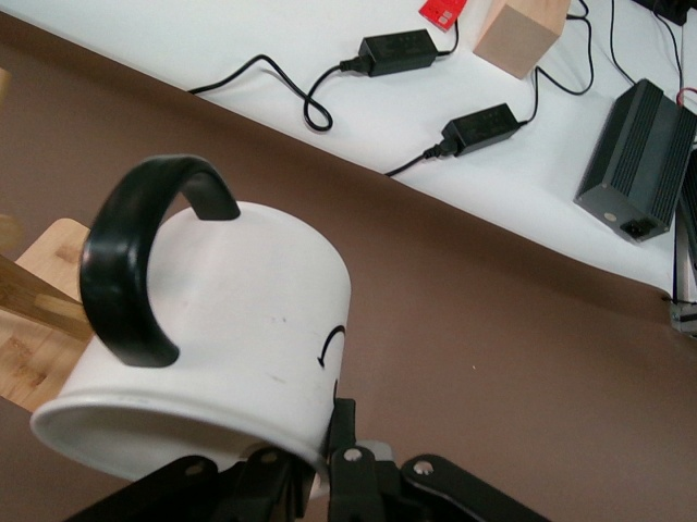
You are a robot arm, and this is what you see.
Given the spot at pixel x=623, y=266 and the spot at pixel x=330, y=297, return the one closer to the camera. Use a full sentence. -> Between the spot at pixel x=623, y=266 and the spot at pixel x=330, y=297, the one more in the foreground is the spot at pixel x=330, y=297.
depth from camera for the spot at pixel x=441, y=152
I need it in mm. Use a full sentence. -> The depth of the spot at pixel x=441, y=152 is 582 mm.
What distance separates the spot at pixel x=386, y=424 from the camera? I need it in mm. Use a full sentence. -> Measured from the camera, the spot at pixel x=386, y=424 is 454 mm away.
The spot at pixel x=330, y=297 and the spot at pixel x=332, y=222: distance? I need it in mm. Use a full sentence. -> Going straight from the spot at pixel x=330, y=297 to the spot at pixel x=332, y=222 covers 362 mm.
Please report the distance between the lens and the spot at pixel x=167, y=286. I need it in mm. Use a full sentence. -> Looking through the camera, the spot at pixel x=167, y=286 is about 125 mm away.
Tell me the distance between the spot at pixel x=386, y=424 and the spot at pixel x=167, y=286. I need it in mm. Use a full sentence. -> In the real scene, the spot at pixel x=386, y=424 and the spot at pixel x=167, y=286 are separated by 380 mm, point to point.
